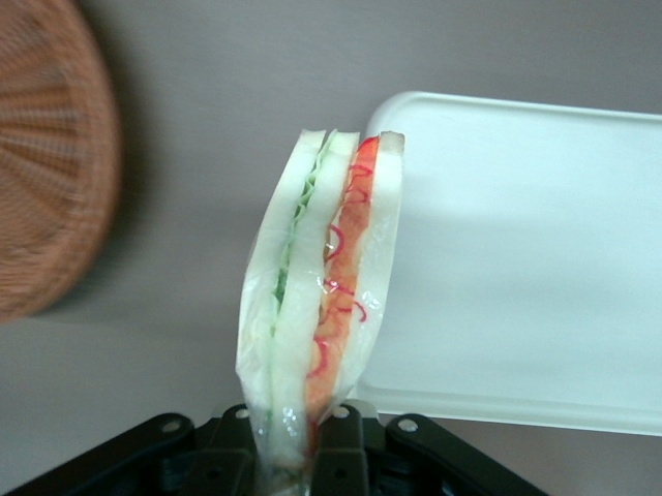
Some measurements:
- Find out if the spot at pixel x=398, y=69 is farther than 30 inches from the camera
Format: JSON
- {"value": false}
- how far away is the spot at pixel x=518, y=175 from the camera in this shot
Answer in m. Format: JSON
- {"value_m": 0.303}
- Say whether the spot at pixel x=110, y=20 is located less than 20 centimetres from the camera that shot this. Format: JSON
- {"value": false}
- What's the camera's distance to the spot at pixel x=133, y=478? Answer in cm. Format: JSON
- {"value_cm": 9.7}
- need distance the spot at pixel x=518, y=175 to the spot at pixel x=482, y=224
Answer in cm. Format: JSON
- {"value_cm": 4.5}
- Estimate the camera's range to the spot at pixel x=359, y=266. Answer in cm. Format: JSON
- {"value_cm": 13.2}
